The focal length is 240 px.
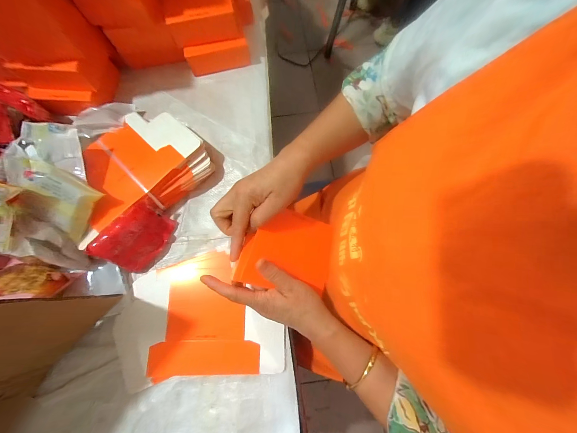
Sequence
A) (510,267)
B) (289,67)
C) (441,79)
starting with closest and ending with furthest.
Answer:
(510,267) < (441,79) < (289,67)

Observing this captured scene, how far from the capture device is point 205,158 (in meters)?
0.425

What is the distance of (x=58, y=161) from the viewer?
0.369m

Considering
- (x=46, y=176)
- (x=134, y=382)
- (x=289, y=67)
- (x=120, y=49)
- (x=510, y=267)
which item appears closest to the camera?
(x=510, y=267)

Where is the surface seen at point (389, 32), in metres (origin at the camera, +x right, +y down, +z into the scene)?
(0.520, -0.945, 1.243)

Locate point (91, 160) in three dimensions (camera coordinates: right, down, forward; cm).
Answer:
(-34.1, -9.7, 41.8)

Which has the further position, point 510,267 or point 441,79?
point 441,79

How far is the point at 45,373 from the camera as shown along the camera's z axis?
0.362m

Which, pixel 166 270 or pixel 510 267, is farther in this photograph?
pixel 166 270

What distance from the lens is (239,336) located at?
0.385 metres

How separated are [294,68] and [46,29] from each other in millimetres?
1083

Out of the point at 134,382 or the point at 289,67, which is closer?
the point at 134,382

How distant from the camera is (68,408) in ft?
1.177

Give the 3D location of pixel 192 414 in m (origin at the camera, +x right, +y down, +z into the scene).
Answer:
(-0.144, 0.297, 0.363)

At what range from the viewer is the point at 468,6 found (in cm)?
19.3

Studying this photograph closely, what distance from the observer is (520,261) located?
0.393 ft

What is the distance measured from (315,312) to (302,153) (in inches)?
7.79

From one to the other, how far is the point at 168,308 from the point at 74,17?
48.9 cm

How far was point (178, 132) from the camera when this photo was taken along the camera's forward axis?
0.417 m

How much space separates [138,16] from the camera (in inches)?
16.43

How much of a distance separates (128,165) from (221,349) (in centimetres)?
33.2

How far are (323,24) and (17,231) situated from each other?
159.1cm

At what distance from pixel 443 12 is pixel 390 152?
0.446 ft
